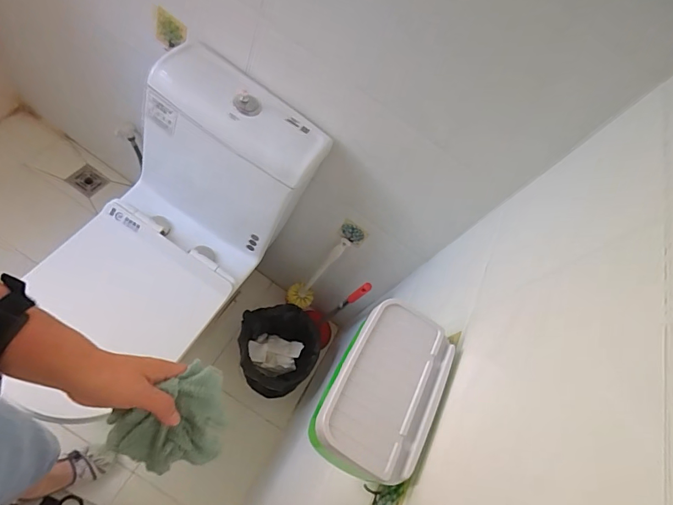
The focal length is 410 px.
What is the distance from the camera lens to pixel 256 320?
1.244 m

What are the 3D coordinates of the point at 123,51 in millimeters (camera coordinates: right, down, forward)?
(-529, -498, 1025)

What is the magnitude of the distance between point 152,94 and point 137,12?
24.2 cm

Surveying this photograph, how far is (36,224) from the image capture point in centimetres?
140.3

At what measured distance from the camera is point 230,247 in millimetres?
1102

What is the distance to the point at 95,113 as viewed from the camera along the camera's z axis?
1.309m

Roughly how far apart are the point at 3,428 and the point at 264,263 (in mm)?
989

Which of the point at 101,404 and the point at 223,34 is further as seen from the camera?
the point at 223,34

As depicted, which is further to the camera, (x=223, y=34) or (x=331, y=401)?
(x=223, y=34)

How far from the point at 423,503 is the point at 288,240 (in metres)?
0.880

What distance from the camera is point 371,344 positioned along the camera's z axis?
1.827 ft

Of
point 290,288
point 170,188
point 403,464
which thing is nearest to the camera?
point 403,464

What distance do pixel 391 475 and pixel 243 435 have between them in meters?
0.937

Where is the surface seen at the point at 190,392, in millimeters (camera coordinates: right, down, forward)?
(-147, 141, 414)

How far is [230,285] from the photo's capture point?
1020mm

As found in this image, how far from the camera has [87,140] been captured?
1489 millimetres

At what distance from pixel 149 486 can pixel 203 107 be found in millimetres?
1027

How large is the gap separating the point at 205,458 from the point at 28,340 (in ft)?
0.708

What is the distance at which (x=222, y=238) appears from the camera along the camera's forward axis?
1.091 m

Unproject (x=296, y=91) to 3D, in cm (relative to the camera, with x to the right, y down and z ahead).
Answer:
(-9.2, -36.8, 94.1)

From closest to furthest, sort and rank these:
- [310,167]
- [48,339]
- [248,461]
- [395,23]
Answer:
[48,339], [395,23], [310,167], [248,461]

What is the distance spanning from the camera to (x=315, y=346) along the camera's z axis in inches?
49.21

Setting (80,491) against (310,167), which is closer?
(310,167)
